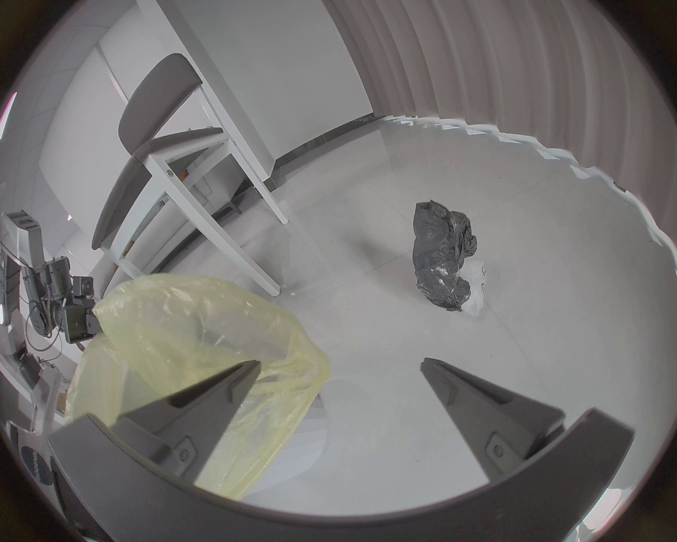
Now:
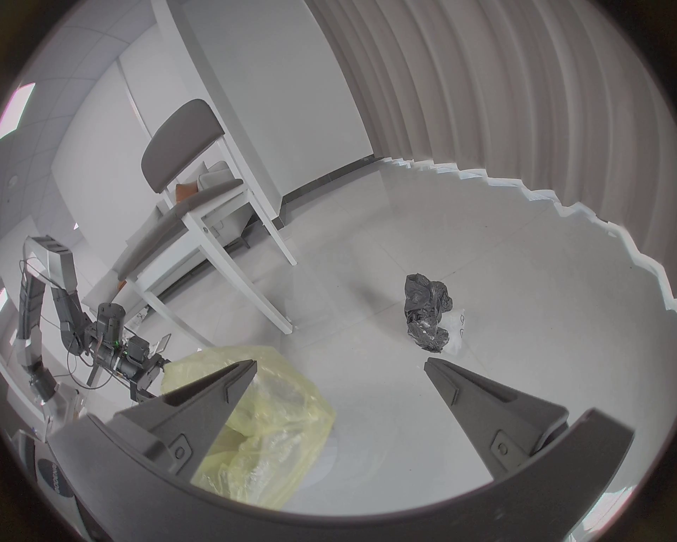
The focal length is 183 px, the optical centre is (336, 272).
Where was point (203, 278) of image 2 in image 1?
[195, 250]
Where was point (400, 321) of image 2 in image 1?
[406, 275]
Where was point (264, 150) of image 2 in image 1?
[254, 112]
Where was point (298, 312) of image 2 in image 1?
[287, 271]
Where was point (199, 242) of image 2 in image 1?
[164, 189]
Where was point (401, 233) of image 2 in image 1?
[404, 183]
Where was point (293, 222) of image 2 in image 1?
[286, 183]
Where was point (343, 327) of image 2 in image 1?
[337, 285]
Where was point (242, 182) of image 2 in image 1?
[222, 132]
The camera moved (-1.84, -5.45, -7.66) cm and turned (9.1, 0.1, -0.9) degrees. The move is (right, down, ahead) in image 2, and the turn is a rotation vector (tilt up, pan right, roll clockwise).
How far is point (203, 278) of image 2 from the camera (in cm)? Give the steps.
Same point in image 1: (195, 250)
Lens distortion: too large to triangulate
Estimated depth: about 134.8 cm
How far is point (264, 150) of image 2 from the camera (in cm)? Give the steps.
Same point in image 1: (254, 112)
Lens distortion: too large to triangulate
Estimated depth: about 158.2 cm
